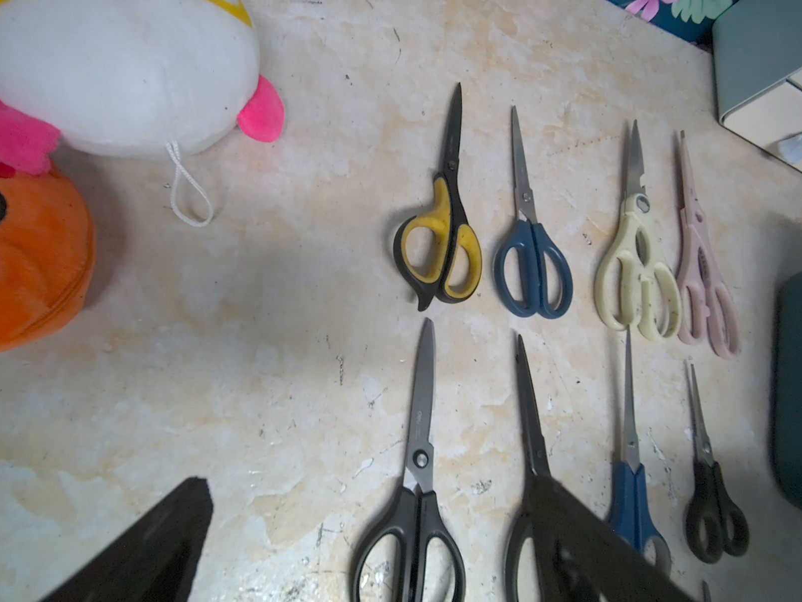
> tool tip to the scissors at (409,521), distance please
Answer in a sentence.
The scissors at (409,521) are located 0.121 m from the end effector's fingertips.
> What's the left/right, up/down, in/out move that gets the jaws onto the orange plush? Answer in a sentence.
I can touch the orange plush with my fingertips by moving 0.143 m to the left, 0.055 m up and 0.065 m forward.
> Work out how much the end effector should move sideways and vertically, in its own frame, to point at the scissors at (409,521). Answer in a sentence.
In gripper coordinates, pointing the fingers straight at the scissors at (409,521) calls for a shift of 0.019 m to the right and 0.105 m down.
